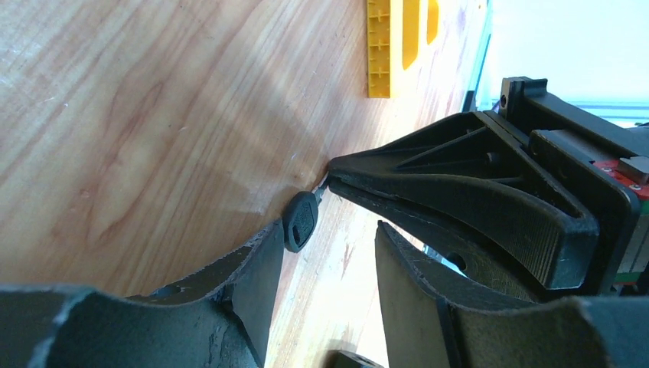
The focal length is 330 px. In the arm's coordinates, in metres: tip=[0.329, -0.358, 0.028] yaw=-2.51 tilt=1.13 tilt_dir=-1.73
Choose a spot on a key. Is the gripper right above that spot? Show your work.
Key: pixel (301, 222)
Going straight down, the gripper lands at: (327, 225)
Error right in the picture ~ 0.003 m
Error up in the picture ~ -0.002 m
Picture right, in the arm's axes = (cos(yaw), sin(yaw)) = (cos(-2.51), sin(-2.51)) = (-0.807, -0.590)
Picture up, in the arm's axes = (-sin(yaw), cos(yaw)) = (0.590, -0.807)
Move = error right * picture right + error up * picture up = 0.003 * (-0.807, -0.590) + (-0.002) * (0.590, -0.807) = (-0.004, 0.000) m
Goal = tip + move = (0.329, -0.358) + (-0.004, 0.000) = (0.325, -0.358) m
Length of the move = sqrt((-0.004)**2 + 0.000**2) = 0.004 m
Lined up (within 0.02 m)? 0.004 < 0.02, so yes
